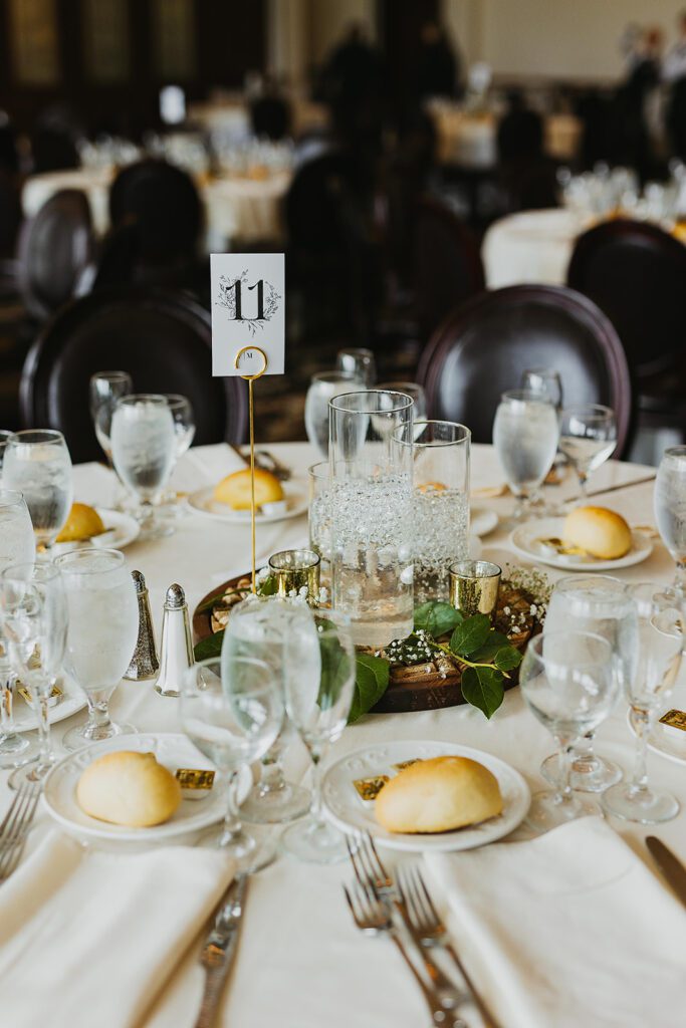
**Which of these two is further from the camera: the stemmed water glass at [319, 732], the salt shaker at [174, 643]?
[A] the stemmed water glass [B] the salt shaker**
B

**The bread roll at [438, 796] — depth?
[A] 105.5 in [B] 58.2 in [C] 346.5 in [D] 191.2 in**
B

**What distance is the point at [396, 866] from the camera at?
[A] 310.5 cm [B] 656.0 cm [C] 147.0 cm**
C

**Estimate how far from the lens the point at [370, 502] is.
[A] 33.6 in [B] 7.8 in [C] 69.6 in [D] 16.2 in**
C

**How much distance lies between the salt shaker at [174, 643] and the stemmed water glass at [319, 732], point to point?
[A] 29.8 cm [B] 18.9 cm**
A

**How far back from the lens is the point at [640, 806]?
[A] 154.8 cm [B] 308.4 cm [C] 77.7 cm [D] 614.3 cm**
A

